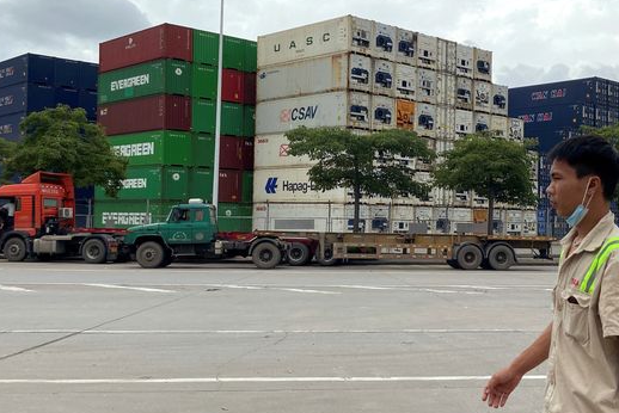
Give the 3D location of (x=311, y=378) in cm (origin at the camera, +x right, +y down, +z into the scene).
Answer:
(2, 161, 708)

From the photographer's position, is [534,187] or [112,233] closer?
[112,233]

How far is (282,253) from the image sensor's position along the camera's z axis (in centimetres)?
2518

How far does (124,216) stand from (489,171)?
57.2 ft

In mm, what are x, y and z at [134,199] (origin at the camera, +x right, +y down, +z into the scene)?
(-8326, -323, 36752)

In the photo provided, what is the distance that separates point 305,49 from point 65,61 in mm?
17841

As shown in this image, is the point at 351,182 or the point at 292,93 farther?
the point at 292,93

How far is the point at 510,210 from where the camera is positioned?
3763 cm

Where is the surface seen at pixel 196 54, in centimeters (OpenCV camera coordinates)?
(-536, -728, 3635)

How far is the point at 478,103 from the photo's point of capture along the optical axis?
123 feet

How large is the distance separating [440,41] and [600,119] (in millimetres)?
19256

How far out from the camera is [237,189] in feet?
123

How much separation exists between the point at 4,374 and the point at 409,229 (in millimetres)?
26725

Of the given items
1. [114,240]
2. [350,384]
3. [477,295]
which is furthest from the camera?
[114,240]

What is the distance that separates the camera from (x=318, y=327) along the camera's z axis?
412 inches

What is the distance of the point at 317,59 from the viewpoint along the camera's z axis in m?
34.3

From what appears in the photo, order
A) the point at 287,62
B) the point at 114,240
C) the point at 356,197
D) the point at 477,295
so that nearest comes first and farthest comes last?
the point at 477,295
the point at 114,240
the point at 356,197
the point at 287,62

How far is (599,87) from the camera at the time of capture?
49.5 meters

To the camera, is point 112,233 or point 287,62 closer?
point 112,233

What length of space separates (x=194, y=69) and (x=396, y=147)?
12.0m

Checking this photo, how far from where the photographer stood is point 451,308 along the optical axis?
12844 millimetres

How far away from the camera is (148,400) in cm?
630

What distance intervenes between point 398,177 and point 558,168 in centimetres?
2771
